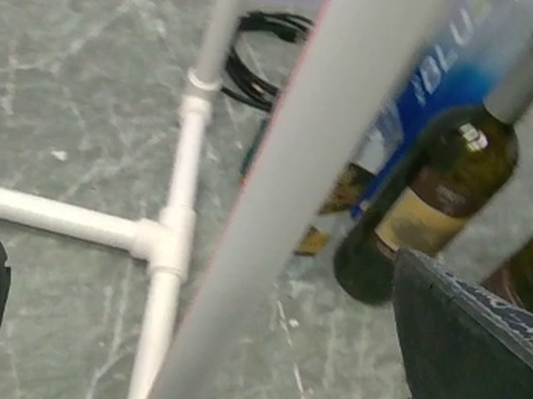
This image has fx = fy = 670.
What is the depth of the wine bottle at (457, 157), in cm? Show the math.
True size: about 6.9 cm
Edges: (425, 127), (495, 193)
Size in pixels = sqrt((495 - 425)^2 + (193 - 127)^2) = 96 px
Depth = focal length * true size / size in pixels = 670 * 6.9 / 96 = 48.2 cm
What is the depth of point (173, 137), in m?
0.671
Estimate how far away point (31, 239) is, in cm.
55.5
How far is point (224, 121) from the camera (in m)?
0.704
